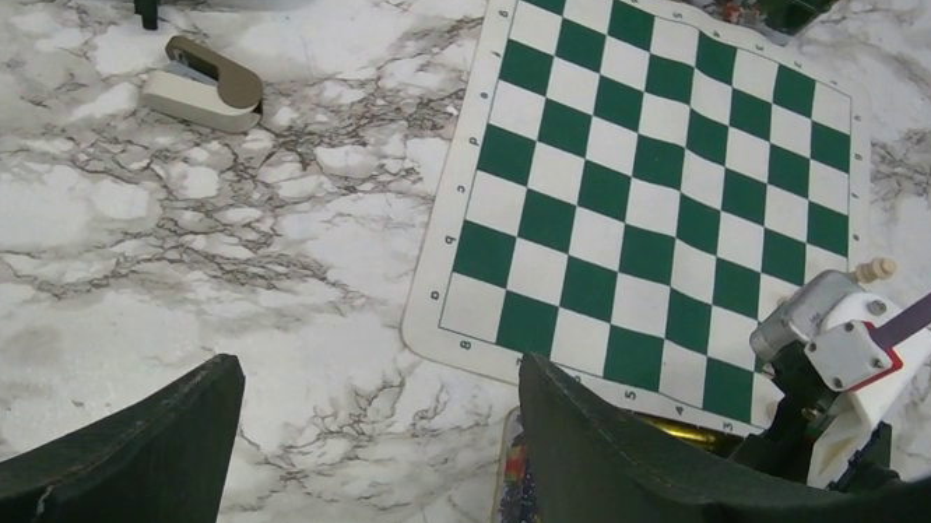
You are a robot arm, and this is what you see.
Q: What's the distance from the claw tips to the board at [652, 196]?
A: Around 34.1 centimetres
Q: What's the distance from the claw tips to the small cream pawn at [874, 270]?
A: Around 40.7 centimetres
